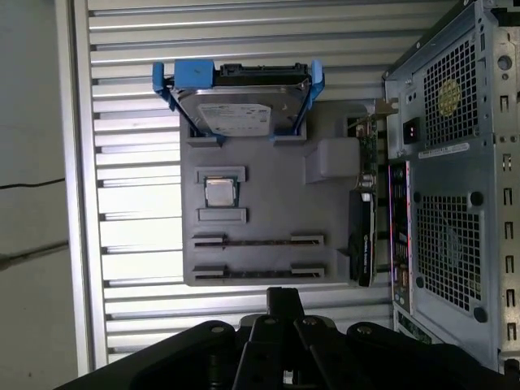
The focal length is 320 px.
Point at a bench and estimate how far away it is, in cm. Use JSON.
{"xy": [130, 73], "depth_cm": 37.4}
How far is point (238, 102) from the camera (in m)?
0.244
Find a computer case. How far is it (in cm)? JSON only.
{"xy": [455, 202], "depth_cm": 24.8}
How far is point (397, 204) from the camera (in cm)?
34.6
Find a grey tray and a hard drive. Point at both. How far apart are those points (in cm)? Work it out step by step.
Grey tray: at (267, 195), depth ≈ 36.8 cm
Hard drive: at (236, 114), depth ≈ 27.2 cm
Gap across the image ≈ 7.4 cm
Depth gap = 36.8 - 27.2 = 9.6 cm
Distance = √(gap across the image² + depth gap²) = √(7.4² + 9.6²) = 12.1 cm
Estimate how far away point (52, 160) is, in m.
1.193
